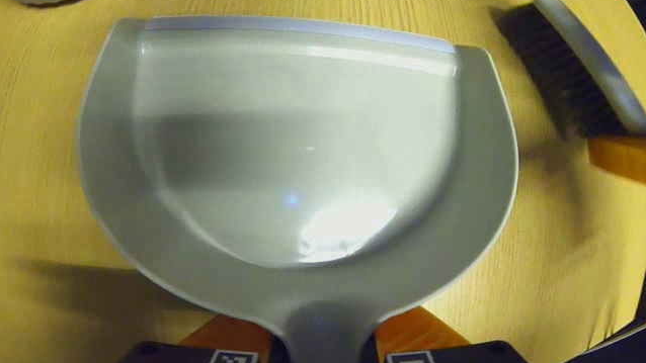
Operator: Let me know the depth of the pale grey plastic dustpan at x=295, y=144. (in cm)
Robot: 15.6
Operator: Say the depth of pixel x=334, y=71. (in cm)
Robot: 15.9
Operator: How far does the camera sit from pixel x=466, y=54 (cm)?
Robot: 16.3
Operator: Find the distance between pixel x=278, y=225 and the camera. (in cm)
Robot: 14.9
Operator: Give the depth of pixel x=309, y=43 relative to the camera. (in cm)
Robot: 15.3
